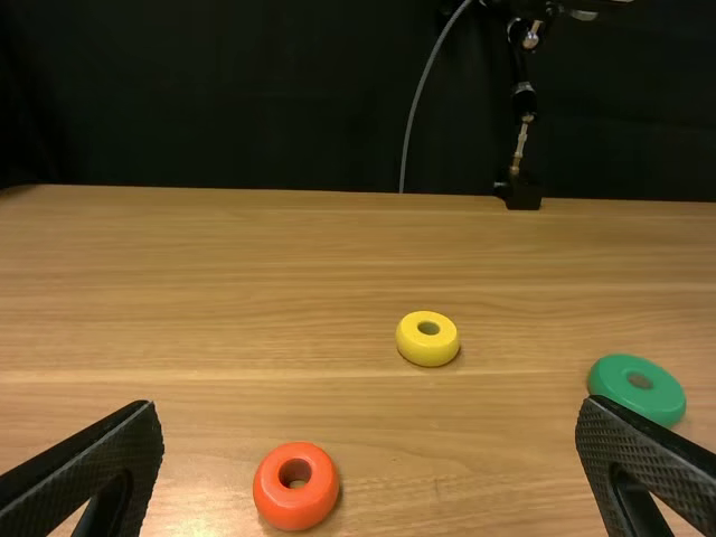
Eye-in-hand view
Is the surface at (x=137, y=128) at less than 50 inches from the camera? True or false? True.
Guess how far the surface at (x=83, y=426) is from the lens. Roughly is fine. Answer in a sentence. Looking through the camera, the surface at (x=83, y=426) is about 26 centimetres away.
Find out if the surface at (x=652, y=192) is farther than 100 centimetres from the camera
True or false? False.
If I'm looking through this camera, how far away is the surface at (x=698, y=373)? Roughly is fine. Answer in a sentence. Relative to the camera, the surface at (x=698, y=373) sits at a depth of 33 centimetres.
